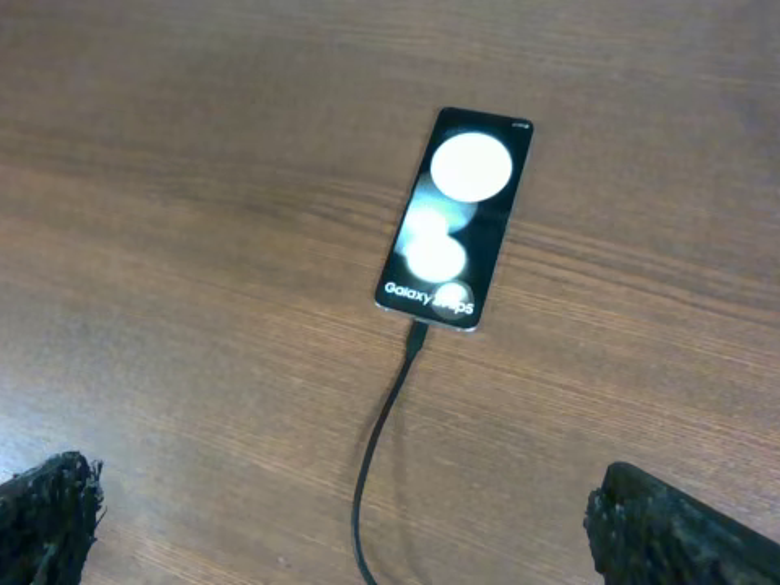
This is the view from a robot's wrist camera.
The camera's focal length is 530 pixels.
Input: Set the gripper width for the phone at (439, 268): how wide is it? (Unit: centimetres)
Output: ~7.0 cm
